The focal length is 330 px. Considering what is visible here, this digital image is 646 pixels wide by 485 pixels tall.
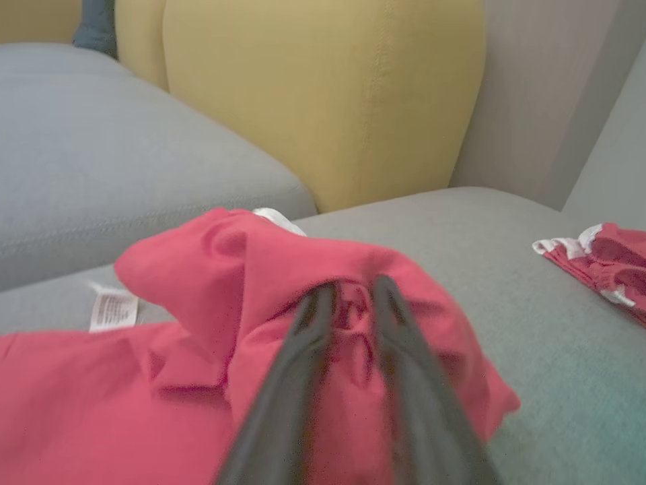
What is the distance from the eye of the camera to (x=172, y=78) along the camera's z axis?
1.188 meters

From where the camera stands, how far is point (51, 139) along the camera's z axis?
0.555 meters

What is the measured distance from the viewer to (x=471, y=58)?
1.878 feet

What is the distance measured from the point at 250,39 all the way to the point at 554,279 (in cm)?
71.9

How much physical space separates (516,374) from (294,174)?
0.530m

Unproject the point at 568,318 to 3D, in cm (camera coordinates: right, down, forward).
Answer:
(21.8, 6.7, 26.9)

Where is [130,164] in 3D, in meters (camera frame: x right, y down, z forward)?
(-0.284, -0.116, 0.513)

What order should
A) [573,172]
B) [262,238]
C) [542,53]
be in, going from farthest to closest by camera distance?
[573,172], [542,53], [262,238]

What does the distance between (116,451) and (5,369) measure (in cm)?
8.2

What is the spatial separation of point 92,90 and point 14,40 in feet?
5.174

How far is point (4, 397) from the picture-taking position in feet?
0.528

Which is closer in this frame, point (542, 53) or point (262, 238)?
point (262, 238)

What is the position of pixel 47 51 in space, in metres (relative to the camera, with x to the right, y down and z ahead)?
(-1.235, -0.857, 1.543)

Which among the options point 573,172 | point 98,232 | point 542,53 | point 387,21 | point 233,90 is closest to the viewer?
point 98,232

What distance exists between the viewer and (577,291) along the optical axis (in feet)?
1.008

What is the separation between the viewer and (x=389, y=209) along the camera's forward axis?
45.8 cm

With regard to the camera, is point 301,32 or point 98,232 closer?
point 98,232

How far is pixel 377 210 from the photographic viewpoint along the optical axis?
0.450m

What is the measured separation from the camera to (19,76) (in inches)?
39.75

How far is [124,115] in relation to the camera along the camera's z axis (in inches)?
28.68

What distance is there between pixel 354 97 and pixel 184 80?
2.648 ft

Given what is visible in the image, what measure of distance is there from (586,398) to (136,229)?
492 millimetres

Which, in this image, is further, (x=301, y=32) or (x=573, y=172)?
(x=573, y=172)
